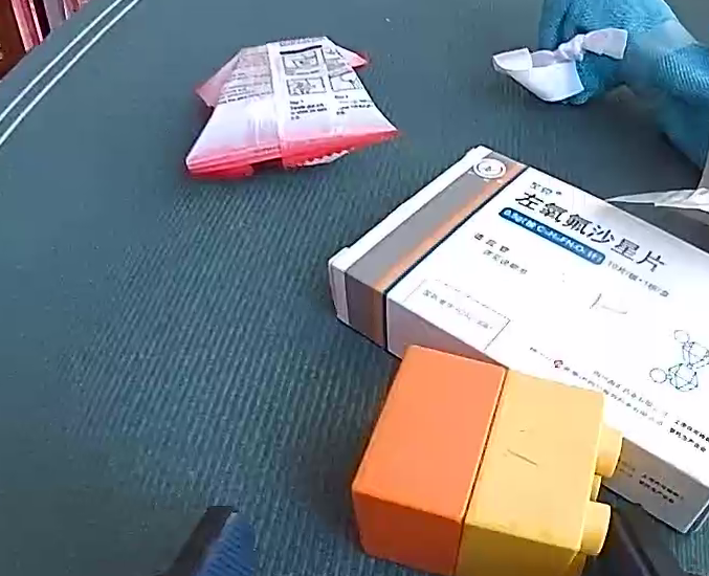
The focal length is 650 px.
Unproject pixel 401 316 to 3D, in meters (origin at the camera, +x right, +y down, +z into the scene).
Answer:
(0.010, 0.006, 0.143)

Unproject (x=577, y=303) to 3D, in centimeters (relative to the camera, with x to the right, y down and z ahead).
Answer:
(4.9, 0.3, 13.6)

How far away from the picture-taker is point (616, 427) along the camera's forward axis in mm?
114

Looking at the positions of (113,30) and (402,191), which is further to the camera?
(113,30)

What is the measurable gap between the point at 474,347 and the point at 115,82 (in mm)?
229

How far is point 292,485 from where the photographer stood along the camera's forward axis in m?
0.134

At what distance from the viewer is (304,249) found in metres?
0.184

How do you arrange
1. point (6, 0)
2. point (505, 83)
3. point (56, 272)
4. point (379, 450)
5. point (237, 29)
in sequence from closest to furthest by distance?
point (379, 450)
point (56, 272)
point (505, 83)
point (237, 29)
point (6, 0)

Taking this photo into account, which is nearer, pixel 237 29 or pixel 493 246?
pixel 493 246

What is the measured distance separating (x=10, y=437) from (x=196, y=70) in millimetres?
184

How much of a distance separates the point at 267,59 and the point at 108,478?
0.147m

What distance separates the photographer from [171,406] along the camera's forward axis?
151 millimetres

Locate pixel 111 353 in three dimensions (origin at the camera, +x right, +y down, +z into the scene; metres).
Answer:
(-0.066, 0.016, 0.165)

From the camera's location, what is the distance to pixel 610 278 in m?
0.141

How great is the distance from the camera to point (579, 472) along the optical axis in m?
0.098

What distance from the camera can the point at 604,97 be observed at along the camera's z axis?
233mm

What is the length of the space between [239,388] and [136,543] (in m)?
0.045

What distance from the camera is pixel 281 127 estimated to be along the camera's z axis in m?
0.196

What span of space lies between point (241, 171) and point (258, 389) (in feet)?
0.255

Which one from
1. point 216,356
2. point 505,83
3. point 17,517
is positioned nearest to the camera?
point 17,517

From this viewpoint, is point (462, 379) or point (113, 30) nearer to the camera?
point (462, 379)

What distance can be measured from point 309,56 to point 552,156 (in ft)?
0.298

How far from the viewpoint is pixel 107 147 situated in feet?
0.777
